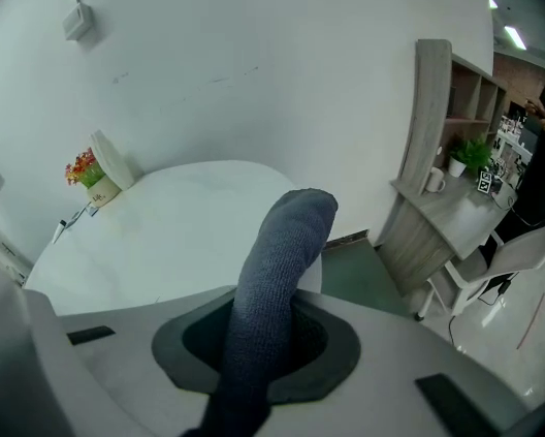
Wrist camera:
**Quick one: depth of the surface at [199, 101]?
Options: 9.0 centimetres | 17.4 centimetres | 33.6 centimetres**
33.6 centimetres

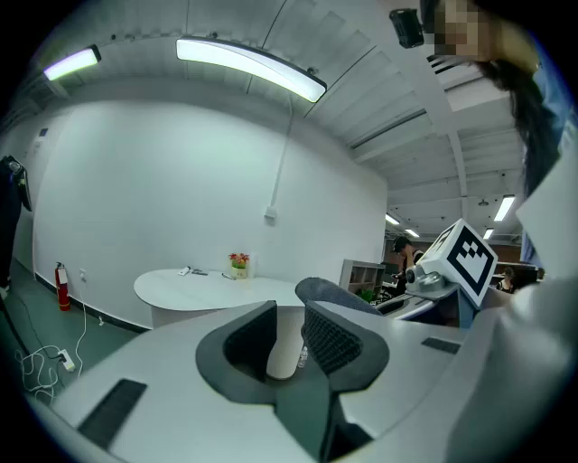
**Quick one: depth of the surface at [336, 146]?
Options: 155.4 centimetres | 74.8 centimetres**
155.4 centimetres

